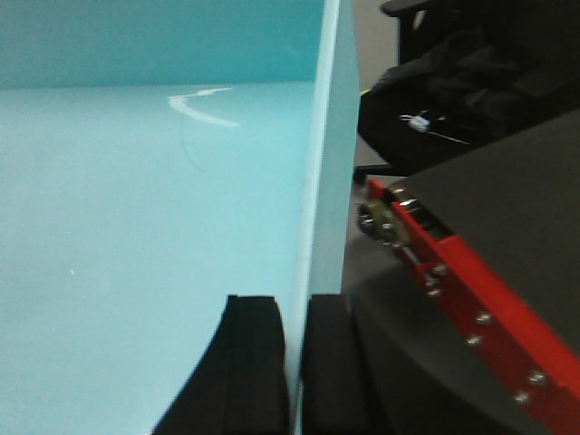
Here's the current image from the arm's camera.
Which one is closer up, pixel column 99, row 309 or pixel column 348, row 384? Return JSON. Answer: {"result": "pixel column 348, row 384"}
From the camera's viewpoint, is pixel column 256, row 140 closer in than pixel column 433, row 207? Return JSON. Answer: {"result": true}
quick q: pixel column 439, row 233 farther from cam than pixel column 137, row 380? Return JSON. Answer: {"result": true}
Check whether the distance from the camera to pixel column 571, row 205 is below 0.4 metres. Return JSON. Answer: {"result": false}
Quick check: how far is pixel column 433, row 207 from pixel column 137, row 380? Give it in metres. Return JSON. Answer: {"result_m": 0.522}
